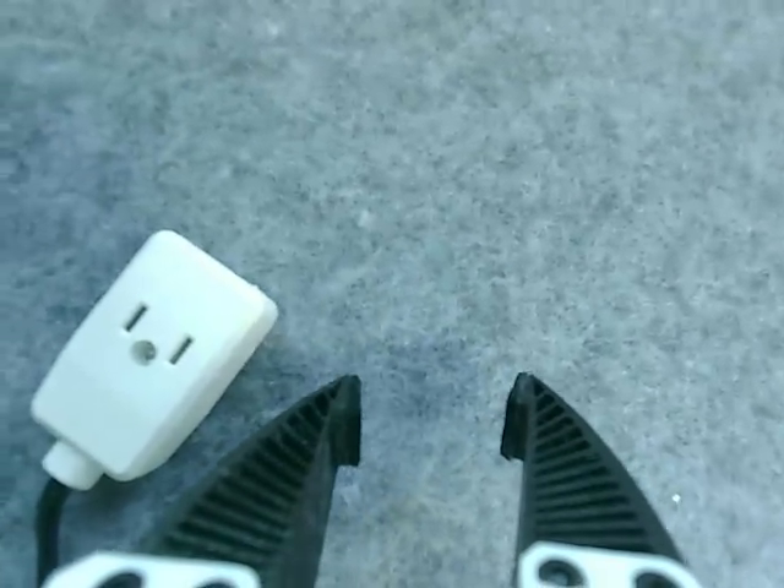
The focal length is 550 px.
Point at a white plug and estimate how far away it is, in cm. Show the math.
Pixel: (153, 355)
Opposite edges: (58, 480), (223, 266)
Size in pixels = sqrt((223 - 58)^2 + (480 - 266)^2) = 270 px
Physical size: about 5.7 cm
Depth = focal length * physical size / size in pixels = 550 * 5.7 / 270 = 11.6 cm
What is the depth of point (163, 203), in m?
0.140
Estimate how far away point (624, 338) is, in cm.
14.4
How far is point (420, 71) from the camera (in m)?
0.154
